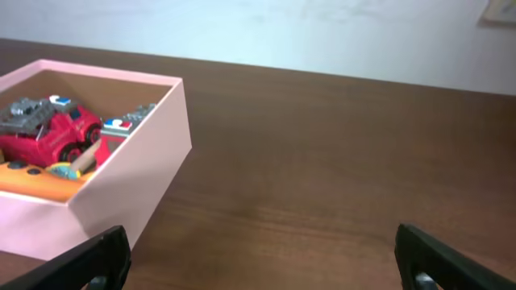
the orange toy at (26, 180) offset from the fingertips along pointing direction: 116 millimeters
the orange toy at (26, 180) L-R distance from jaws: 198 millimeters left
